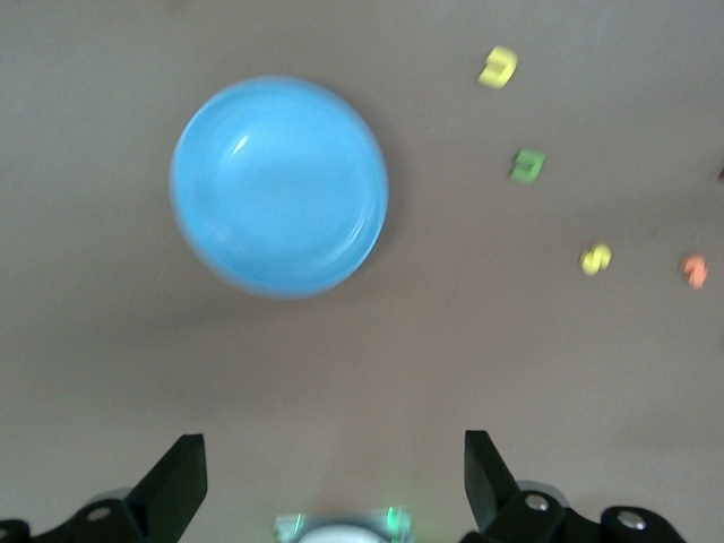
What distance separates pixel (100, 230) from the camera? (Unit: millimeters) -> 449
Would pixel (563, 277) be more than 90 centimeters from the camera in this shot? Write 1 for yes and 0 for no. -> 0
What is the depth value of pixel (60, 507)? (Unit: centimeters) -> 62.4
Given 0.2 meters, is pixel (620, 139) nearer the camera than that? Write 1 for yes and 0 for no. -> 0
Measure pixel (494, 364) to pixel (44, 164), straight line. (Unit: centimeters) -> 51.0
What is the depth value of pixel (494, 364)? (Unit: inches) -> 19.5
